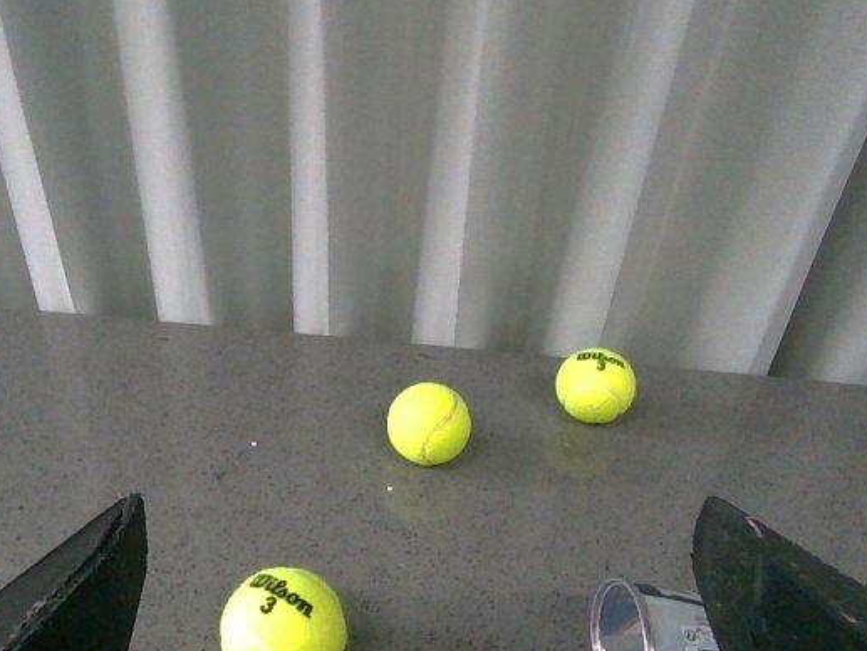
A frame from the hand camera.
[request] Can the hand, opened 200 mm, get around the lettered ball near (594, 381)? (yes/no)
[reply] Yes.
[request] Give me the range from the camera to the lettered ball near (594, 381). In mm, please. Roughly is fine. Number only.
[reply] 587
